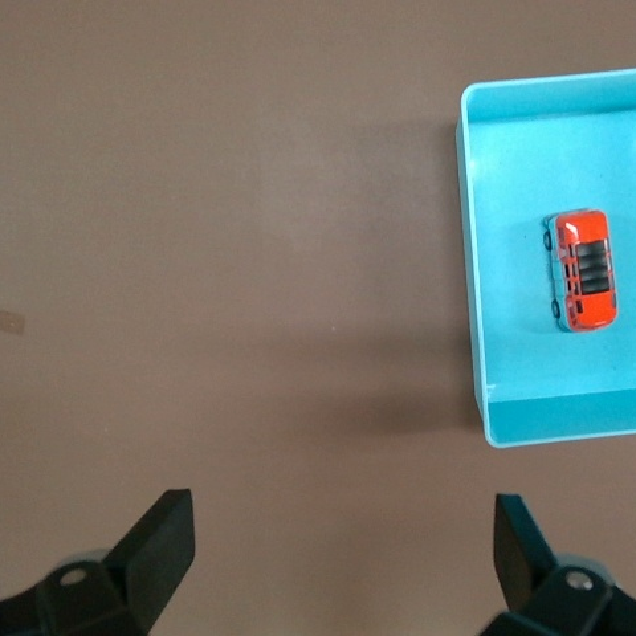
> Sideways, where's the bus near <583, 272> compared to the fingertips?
Right 20.6 cm
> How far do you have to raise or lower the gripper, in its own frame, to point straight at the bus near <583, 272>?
Up 6.7 cm
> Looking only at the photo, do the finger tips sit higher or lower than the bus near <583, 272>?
Lower
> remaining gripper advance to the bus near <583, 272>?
33.2 cm
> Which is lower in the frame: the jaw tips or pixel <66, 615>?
Pixel <66, 615>
